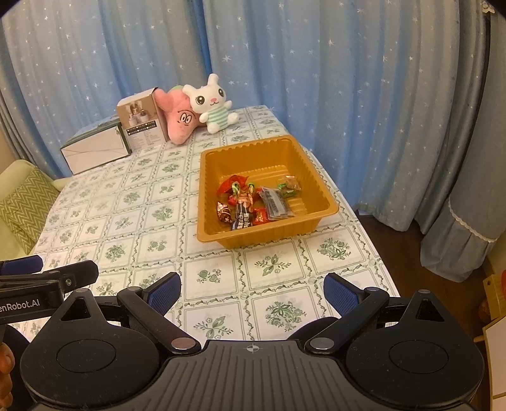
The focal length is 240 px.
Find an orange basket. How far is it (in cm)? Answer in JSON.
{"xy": [264, 160], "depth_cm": 53.5}
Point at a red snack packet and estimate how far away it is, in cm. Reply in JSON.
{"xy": [225, 187], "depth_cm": 45.9}
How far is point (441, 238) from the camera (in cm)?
93.5
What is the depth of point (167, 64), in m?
0.781
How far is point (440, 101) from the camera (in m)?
0.677
